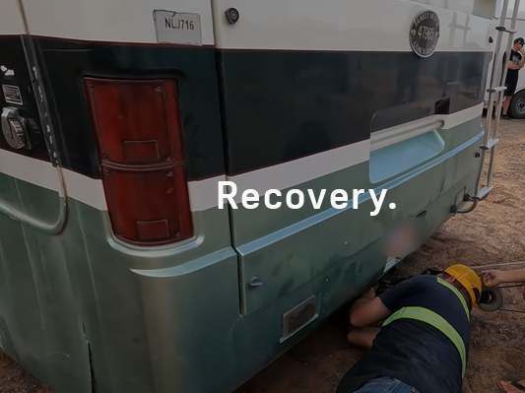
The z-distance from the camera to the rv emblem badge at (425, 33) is 296.2 cm.
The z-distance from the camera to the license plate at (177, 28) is 191.0 cm.
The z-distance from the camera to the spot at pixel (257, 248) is 230.8 cm.
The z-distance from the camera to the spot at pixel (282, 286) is 245.8 cm.
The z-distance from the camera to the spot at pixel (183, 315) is 215.1 cm.
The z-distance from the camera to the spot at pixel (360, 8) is 251.5 cm.
